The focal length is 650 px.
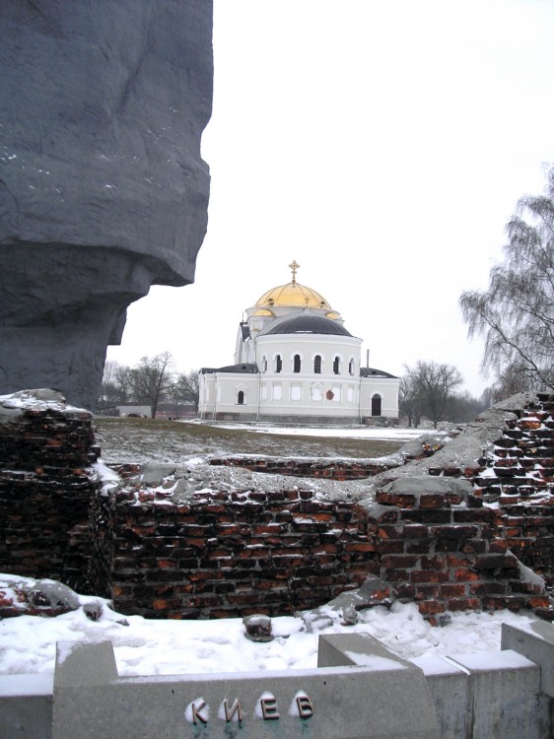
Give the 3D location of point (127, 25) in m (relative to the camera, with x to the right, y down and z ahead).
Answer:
(-2.05, -4.72, 8.84)

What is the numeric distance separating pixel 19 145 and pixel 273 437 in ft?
45.0

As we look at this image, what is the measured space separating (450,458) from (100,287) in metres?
6.41

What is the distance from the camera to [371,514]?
357 cm

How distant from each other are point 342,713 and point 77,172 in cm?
795

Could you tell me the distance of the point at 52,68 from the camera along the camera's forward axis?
8.31m

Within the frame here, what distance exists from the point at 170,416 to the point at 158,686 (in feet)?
231

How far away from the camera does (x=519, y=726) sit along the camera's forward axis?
259cm

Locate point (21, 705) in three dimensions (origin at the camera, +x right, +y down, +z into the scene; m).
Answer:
(-0.79, 1.03, 1.98)

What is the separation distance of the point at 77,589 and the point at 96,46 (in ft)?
22.7

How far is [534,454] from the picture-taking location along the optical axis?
185 inches

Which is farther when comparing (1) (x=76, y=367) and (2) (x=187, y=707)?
(1) (x=76, y=367)

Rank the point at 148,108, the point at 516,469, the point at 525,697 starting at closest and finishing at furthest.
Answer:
the point at 525,697
the point at 516,469
the point at 148,108

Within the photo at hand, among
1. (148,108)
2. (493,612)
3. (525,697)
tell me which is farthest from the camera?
(148,108)

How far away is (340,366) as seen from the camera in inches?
1861

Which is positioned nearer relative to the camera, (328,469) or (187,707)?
(187,707)

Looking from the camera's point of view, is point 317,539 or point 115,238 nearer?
point 317,539

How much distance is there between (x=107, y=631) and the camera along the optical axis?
2996 millimetres

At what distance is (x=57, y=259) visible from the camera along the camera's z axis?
28.9 ft

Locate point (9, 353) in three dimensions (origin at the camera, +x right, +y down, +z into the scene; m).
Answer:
(-3.87, -0.24, 9.34)

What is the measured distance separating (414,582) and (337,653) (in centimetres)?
121

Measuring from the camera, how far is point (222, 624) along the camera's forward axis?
321 centimetres

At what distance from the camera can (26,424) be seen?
18.0 ft
